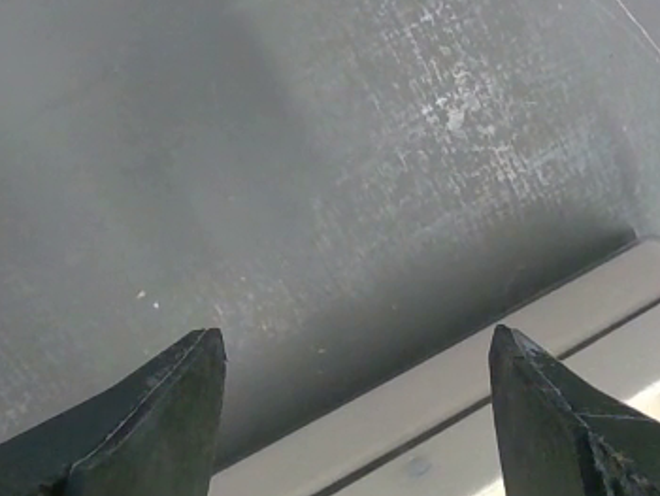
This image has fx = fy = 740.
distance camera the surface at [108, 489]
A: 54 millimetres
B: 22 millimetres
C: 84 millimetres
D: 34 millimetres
C
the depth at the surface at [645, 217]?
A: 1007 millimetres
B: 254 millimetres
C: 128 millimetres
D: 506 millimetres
B
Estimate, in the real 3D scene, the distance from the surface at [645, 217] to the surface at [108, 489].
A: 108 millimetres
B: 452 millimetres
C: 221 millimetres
C
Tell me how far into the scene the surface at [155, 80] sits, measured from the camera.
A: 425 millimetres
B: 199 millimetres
B
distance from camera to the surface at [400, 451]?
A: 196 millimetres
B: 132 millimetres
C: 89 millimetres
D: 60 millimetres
A
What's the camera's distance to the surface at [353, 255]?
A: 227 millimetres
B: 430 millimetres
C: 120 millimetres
A
